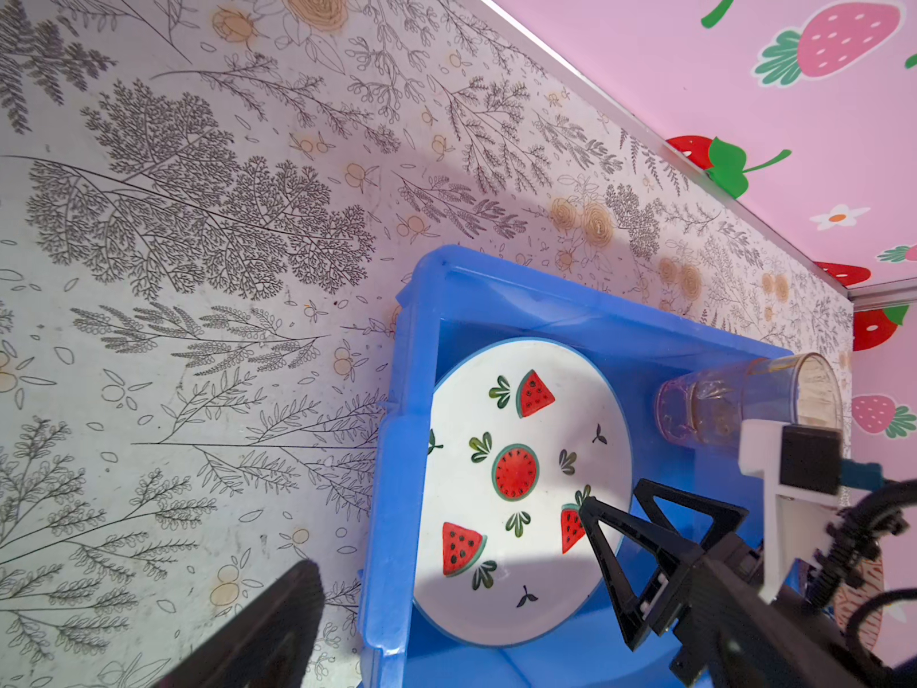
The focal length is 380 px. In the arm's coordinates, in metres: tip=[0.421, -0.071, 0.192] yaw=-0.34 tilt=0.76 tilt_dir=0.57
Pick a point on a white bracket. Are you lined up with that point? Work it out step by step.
White bracket: at (761, 458)
Spot straight below the gripper: (406, 507)
Offset right in the picture ≈ 0.191 m
Offset up in the picture ≈ 0.012 m
Picture right, in the arm's axes = (cos(yaw), sin(yaw)) = (cos(-0.34), sin(-0.34)) = (0.943, -0.333)
Picture up, in the arm's axes = (-sin(yaw), cos(yaw)) = (0.333, 0.943)
Move = offset right × picture right + offset up × picture up = 0.191 × (0.943, -0.333) + 0.012 × (0.333, 0.943) = (0.184, -0.052) m
Goal = tip + move = (0.421, -0.071) + (0.184, -0.052) = (0.605, -0.123) m
Distance to move = √(0.184² + (-0.052)²) = 0.191 m
Lined up (within 0.02 m)? 0.191 ≥ 0.02, so no
